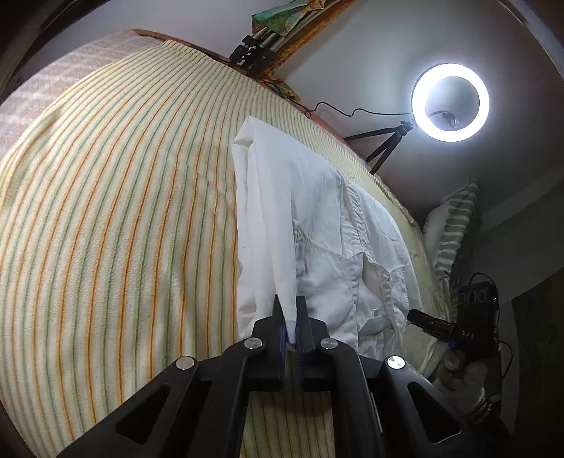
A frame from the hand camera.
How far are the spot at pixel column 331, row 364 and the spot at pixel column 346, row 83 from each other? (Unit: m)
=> Roughly 0.573 meters.
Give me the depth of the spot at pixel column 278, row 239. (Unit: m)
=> Roughly 0.123 meters.
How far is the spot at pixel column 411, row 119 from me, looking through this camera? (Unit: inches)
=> Roughly 18.2 inches.
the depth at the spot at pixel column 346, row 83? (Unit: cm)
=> Roughly 41.1 centimeters.
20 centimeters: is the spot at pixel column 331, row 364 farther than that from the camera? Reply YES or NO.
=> NO.
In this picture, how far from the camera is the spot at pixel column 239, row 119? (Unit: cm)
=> Roughly 23.3 centimeters.
